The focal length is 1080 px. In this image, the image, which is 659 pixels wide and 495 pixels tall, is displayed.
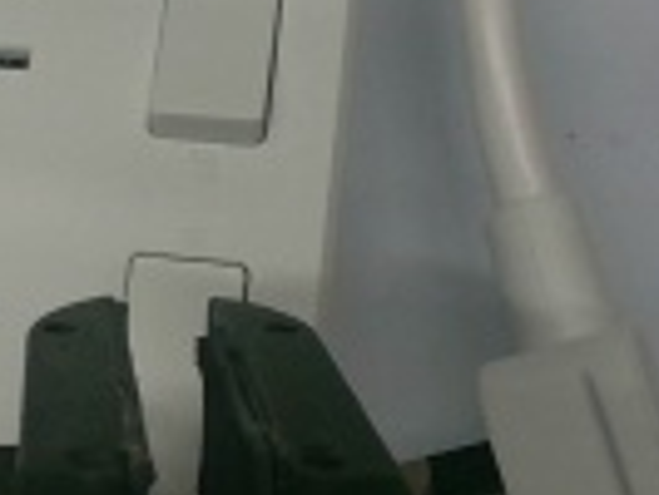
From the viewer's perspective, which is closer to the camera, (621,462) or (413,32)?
(621,462)

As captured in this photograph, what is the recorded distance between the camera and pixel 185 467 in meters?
0.10

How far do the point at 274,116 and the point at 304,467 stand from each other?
64 millimetres

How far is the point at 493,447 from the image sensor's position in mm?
118

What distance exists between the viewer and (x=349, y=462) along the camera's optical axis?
2.97 inches

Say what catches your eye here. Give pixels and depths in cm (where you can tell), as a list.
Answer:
- thick white cord (512, 51)
- raised rectangular rocker switch (220, 22): 13.2 cm

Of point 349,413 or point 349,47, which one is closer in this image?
point 349,413

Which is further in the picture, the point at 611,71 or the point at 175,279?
the point at 611,71

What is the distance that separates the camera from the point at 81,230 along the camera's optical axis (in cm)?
12.4

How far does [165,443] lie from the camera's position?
0.324 feet

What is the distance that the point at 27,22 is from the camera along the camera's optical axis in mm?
131

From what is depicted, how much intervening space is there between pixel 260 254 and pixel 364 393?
3.1cm

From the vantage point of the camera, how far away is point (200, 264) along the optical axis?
124mm

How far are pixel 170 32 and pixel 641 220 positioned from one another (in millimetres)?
68

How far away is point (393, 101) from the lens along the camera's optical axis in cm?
15.8

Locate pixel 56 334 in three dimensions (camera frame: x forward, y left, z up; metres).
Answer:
(0.089, 0.023, -0.007)

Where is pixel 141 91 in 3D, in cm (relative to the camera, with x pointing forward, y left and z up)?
(12.9, 2.3, 1.9)
